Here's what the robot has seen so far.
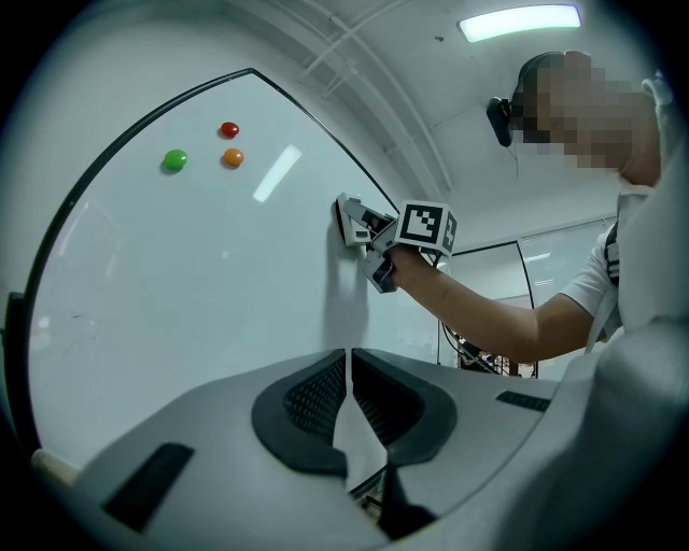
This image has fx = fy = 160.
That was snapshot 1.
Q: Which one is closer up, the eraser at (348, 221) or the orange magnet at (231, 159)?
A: orange magnet
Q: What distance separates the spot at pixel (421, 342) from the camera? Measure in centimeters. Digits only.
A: 58.1
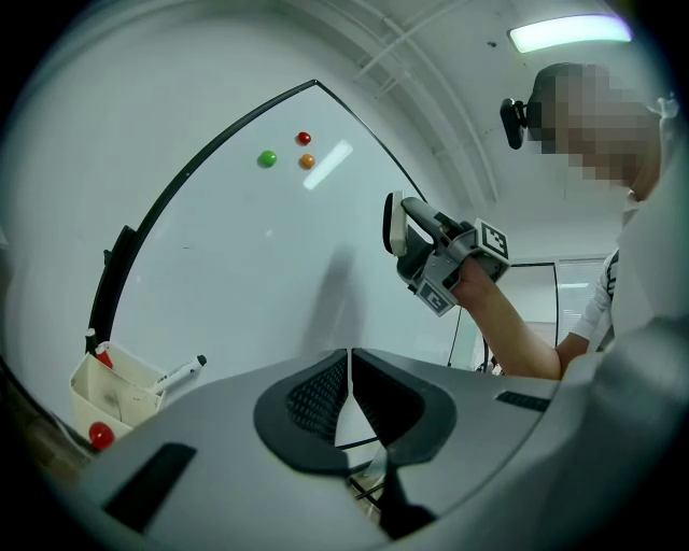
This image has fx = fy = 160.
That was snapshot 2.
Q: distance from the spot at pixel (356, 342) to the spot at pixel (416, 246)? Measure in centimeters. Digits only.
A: 24.4
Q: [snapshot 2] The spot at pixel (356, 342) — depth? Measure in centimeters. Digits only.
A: 35.5
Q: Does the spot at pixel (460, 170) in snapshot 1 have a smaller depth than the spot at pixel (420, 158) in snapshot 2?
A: No.
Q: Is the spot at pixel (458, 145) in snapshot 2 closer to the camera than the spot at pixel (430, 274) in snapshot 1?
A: No.
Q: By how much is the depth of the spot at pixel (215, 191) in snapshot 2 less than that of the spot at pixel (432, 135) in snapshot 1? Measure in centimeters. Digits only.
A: 141.1
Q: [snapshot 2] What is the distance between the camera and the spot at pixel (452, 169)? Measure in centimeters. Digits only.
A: 190.9
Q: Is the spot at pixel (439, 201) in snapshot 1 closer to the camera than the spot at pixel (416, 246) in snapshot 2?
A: No.
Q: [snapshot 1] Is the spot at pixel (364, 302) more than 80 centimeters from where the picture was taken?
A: No.
